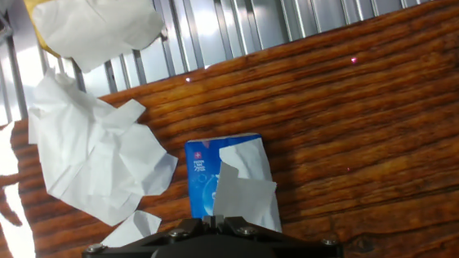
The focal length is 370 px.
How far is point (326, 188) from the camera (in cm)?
48.0
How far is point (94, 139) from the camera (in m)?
0.47
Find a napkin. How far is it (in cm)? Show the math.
Location: (100, 23)
Endpoints: (48, 44), (150, 1)
Apparent size = sqrt((150 - 48)^2 + (44 - 1)^2) = 111 px
Real size ≈ 12.8 cm
Distance from the camera = focal length * real size / apparent size = 370 * 12.8 / 111 = 42.7 cm
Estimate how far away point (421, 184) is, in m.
0.48
